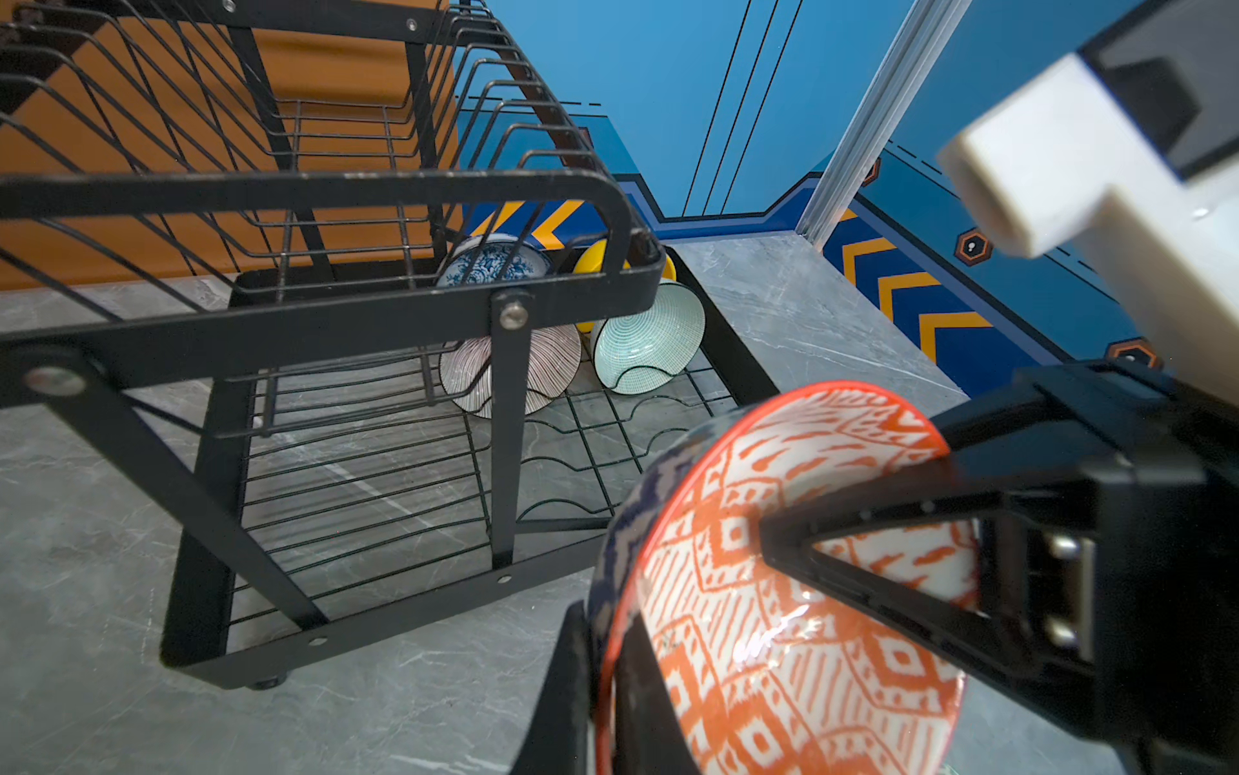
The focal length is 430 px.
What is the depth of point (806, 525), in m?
0.134
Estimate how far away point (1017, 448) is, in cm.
10.8
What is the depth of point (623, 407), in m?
0.424
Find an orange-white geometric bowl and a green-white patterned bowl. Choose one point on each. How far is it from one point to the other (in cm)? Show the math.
Orange-white geometric bowl: at (797, 684), depth: about 13.7 cm
Green-white patterned bowl: at (643, 348), depth: about 44.0 cm
Gap in the image plane: about 12.1 cm
Depth gap = 44.0 - 13.7 = 30.3 cm
Straight-line distance = sqrt(gap in the image plane^2 + depth gap^2) = sqrt(12.1^2 + 30.3^2) = 32.6 cm
